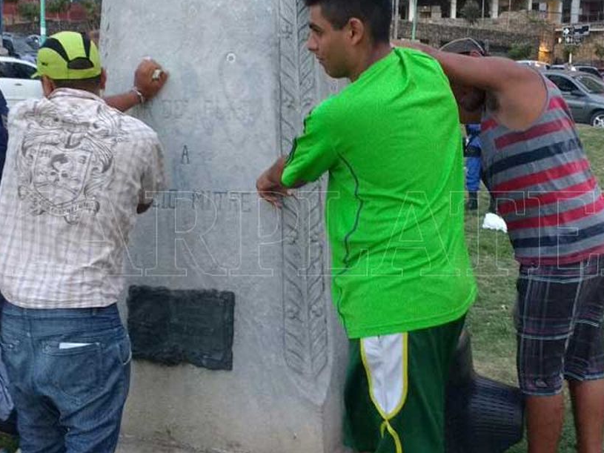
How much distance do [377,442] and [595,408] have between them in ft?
3.83

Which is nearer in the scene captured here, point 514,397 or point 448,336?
point 448,336

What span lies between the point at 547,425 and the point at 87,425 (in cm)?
174

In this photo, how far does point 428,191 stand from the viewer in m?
2.64

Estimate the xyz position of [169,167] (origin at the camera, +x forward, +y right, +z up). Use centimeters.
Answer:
(352, -51, 23)

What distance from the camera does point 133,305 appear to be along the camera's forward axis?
11.9 feet

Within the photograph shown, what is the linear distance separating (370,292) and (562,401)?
1.26 m

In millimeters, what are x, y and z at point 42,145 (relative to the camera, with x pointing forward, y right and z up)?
(2799, -796, 248)

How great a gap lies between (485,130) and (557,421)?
3.77 feet

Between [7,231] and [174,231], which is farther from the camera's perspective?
[174,231]

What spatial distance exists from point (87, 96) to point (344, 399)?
51.6 inches

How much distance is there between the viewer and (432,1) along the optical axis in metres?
64.8

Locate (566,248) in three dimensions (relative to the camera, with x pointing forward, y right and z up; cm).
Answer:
(333, 96, -8)

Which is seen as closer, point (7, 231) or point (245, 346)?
point (7, 231)

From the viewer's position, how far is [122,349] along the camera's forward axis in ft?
9.74

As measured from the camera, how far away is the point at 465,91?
10.8ft

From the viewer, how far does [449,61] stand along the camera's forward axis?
10.1 feet

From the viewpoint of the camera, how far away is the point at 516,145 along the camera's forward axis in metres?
3.28

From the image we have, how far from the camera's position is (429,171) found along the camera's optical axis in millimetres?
2626

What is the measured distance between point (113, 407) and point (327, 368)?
2.81 feet

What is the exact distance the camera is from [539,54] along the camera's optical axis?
51.1 meters
